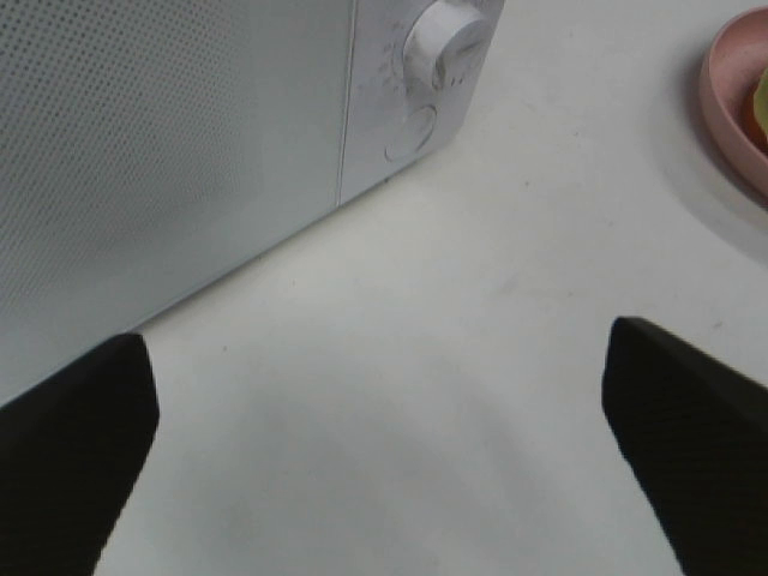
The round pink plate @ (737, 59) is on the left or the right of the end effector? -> Right.
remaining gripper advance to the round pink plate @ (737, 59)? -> 12.6 in.
